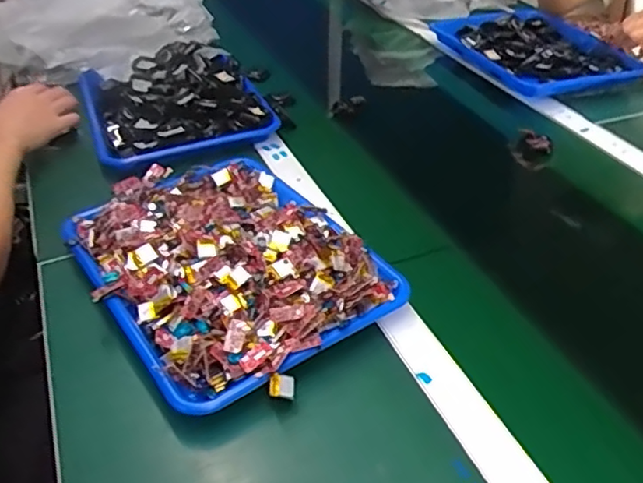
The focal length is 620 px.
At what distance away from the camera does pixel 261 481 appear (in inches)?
18.49

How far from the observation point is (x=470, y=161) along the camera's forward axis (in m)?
1.351

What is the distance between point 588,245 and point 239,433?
39.27 inches

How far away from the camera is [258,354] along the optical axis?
520 millimetres

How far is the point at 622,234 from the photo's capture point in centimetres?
124.0

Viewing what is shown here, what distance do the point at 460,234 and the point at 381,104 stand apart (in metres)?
0.348

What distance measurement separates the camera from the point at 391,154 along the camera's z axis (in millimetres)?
1381

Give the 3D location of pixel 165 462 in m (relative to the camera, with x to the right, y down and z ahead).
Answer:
(-0.124, 0.175, 0.493)

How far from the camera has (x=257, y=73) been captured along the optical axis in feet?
3.421

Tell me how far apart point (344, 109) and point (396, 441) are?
22.29 inches

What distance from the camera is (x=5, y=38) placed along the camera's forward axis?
36.89 inches

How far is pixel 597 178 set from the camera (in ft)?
4.048

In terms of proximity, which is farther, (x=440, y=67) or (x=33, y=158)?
(x=440, y=67)

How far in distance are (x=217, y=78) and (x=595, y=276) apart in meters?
0.867

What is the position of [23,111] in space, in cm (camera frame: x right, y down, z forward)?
(-38.6, -16.8, 80.5)

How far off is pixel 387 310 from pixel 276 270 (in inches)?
4.32

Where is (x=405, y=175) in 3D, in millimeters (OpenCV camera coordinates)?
(188, -147, 1383)

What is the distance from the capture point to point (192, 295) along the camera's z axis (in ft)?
1.868

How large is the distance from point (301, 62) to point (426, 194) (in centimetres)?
52.3

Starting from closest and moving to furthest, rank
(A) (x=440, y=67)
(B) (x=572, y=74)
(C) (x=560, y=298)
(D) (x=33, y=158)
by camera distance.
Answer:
(D) (x=33, y=158) → (B) (x=572, y=74) → (A) (x=440, y=67) → (C) (x=560, y=298)

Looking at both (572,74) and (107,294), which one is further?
(572,74)

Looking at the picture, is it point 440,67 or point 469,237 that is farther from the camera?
point 469,237

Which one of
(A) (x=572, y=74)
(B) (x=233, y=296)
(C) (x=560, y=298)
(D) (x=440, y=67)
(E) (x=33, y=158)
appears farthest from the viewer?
(C) (x=560, y=298)
